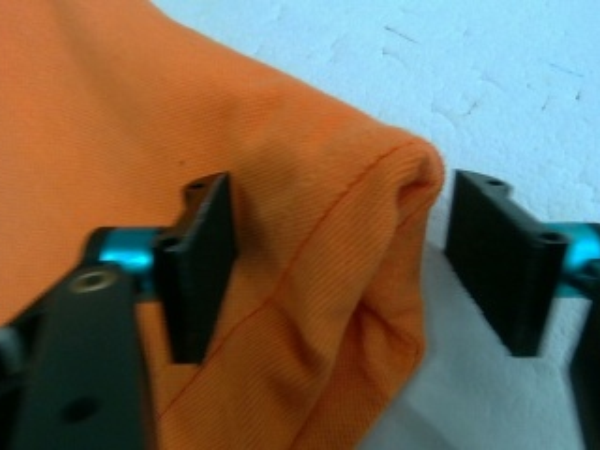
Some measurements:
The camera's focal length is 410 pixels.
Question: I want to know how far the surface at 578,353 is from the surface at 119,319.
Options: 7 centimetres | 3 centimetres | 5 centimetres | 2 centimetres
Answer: 7 centimetres

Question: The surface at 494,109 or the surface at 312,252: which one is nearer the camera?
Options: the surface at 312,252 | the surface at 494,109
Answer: the surface at 312,252

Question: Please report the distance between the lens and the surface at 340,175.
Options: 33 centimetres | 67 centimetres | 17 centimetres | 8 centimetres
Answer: 8 centimetres

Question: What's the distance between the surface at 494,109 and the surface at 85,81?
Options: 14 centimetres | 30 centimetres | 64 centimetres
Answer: 14 centimetres

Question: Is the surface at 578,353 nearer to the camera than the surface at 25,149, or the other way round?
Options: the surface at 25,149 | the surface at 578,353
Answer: the surface at 578,353

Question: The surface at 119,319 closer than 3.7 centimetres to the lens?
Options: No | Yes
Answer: No

